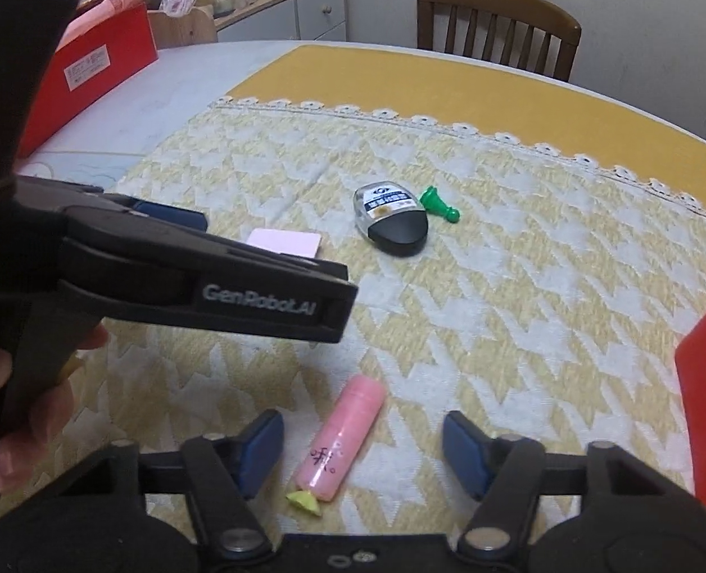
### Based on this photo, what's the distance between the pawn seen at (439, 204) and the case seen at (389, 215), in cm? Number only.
3.7

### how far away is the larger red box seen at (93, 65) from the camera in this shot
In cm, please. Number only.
43.9

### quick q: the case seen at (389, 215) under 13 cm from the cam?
nope

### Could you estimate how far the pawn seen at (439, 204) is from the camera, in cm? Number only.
24.9

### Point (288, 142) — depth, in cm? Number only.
32.0

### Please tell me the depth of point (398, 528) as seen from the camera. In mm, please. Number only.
141

